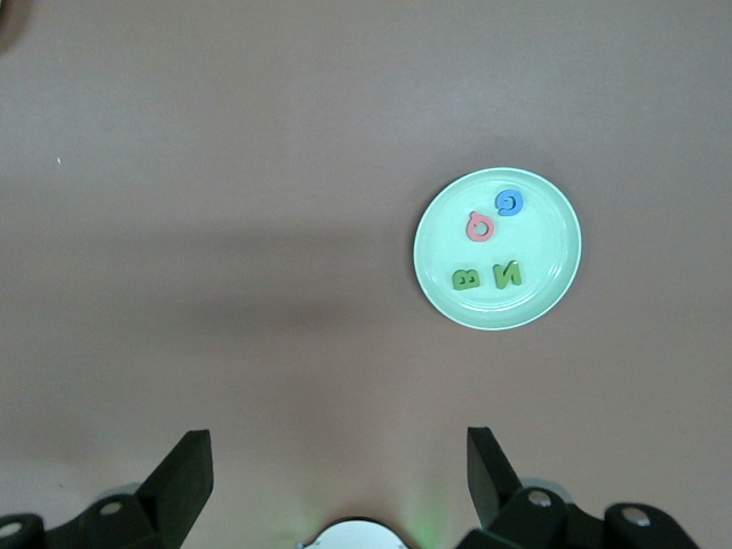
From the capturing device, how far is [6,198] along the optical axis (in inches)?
22.08

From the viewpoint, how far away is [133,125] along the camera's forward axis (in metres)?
0.531

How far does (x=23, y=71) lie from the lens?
521 millimetres

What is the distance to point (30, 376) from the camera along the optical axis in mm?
626

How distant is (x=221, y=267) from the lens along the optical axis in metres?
0.571

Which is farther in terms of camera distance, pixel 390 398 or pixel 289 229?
pixel 390 398

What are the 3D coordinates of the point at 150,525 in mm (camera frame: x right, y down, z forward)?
(-51, 58, 102)

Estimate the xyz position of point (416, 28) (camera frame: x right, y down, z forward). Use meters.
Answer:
(0.054, -0.276, 0.489)

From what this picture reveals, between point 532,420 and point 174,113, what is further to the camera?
point 532,420

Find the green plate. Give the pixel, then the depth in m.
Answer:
(551, 261), 0.542 m

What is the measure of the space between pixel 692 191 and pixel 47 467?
96.4cm

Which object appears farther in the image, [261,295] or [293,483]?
[293,483]

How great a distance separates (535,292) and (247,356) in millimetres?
386

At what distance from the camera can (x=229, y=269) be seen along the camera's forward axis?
0.571 m

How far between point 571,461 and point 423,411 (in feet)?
0.725

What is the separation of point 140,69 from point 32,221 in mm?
245

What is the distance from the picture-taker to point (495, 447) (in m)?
0.131

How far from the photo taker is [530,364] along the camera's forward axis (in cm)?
58.2
